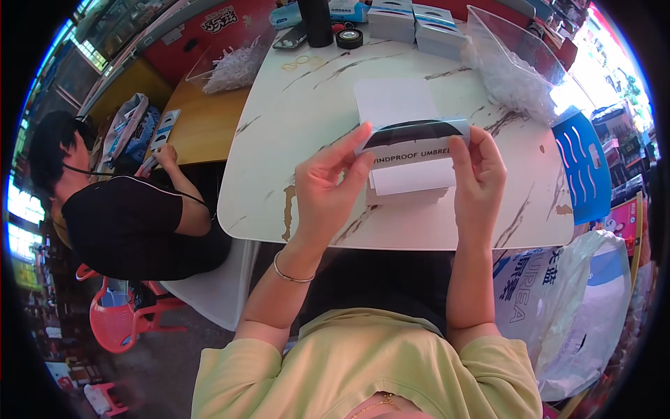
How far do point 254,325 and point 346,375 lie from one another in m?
0.15

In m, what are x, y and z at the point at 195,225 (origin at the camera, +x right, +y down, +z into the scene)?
(-0.384, 0.038, 0.487)

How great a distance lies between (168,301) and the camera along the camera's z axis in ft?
2.63

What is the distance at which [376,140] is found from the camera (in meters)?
0.20

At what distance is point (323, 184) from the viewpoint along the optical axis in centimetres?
20.0

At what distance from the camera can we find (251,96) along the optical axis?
0.42 m

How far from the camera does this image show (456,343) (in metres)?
0.24

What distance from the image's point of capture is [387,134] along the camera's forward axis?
0.630ft

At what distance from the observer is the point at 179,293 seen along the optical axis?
0.68m

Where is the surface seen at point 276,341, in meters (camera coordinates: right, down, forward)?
(-0.091, 0.196, 0.270)

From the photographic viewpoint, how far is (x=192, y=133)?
670 mm

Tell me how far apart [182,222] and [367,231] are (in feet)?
1.46

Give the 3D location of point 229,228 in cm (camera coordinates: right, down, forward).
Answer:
(-19.5, 3.2, 35.1)

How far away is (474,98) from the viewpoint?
361 millimetres

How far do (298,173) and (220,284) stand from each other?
0.66 m
